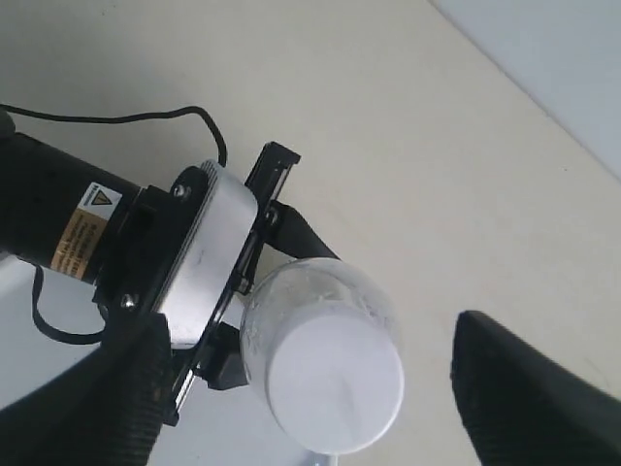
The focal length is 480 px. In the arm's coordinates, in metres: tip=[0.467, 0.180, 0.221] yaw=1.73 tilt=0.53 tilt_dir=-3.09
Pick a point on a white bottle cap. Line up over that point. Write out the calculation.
White bottle cap: at (320, 388)
Spot straight below the gripper: (308, 340)
Gap right in the picture ≈ 0.004 m
Gap up in the picture ≈ -0.013 m
Picture right, in the arm's axes = (cos(yaw), sin(yaw)) = (cos(1.73), sin(1.73)) = (-0.159, 0.987)
Picture up, in the arm's axes = (-sin(yaw), cos(yaw)) = (-0.987, -0.159)
Move = gap right × picture right + gap up × picture up = 0.004 × (-0.159, 0.987) + (-0.013) × (-0.987, -0.159) = (0.012, 0.006) m
Goal = tip + move = (0.467, 0.180) + (0.012, 0.006) = (0.479, 0.186) m
Distance to move = √(0.012² + 0.006²) = 0.013 m
Lined up before the move (within 0.02 m)? 0.013 < 0.02, so yes
